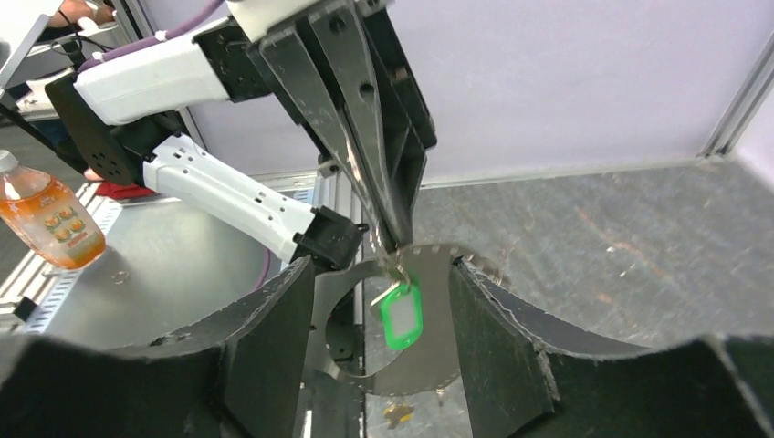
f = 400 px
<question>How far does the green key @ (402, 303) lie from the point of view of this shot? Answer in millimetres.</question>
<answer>It's 191mm away.</answer>
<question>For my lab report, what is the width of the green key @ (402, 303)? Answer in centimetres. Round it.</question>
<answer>Something like 2cm.</answer>
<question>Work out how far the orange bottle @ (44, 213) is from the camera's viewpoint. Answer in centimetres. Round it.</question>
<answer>Close to 56cm.</answer>
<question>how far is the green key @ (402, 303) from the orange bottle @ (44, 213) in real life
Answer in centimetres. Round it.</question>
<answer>Around 62cm.</answer>
